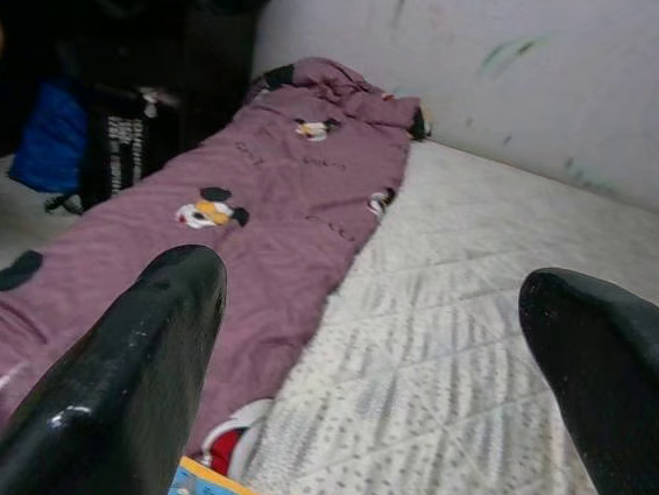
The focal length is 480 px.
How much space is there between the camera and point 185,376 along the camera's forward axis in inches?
3.16

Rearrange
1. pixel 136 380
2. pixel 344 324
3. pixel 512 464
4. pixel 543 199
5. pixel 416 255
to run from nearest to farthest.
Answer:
pixel 136 380 < pixel 512 464 < pixel 344 324 < pixel 416 255 < pixel 543 199

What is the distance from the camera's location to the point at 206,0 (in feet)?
3.39

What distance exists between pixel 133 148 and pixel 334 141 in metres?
0.56

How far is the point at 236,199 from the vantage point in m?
0.87

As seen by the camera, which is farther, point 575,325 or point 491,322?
point 491,322

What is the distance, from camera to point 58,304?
0.58 metres

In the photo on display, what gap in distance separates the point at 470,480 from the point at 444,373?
0.15 m

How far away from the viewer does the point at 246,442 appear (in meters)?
0.48

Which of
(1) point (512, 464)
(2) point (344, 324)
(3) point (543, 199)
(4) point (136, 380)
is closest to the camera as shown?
(4) point (136, 380)

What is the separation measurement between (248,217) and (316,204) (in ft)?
0.45

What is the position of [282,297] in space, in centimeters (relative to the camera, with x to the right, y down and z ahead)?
(-6.5, 7.0, 65.9)

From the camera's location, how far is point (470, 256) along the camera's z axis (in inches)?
35.51

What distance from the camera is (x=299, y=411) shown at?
0.55m

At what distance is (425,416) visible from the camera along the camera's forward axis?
1.882ft

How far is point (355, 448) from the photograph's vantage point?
0.52m

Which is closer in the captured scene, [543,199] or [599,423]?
[599,423]

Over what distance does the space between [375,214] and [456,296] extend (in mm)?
238

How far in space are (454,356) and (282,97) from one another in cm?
89.0

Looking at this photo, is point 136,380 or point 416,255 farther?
point 416,255

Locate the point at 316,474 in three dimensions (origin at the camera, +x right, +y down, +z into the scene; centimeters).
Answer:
(-1.4, 23.6, 49.0)

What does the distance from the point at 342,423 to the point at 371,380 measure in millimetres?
79

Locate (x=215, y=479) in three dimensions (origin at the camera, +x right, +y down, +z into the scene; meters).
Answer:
(-0.107, 0.219, 0.448)
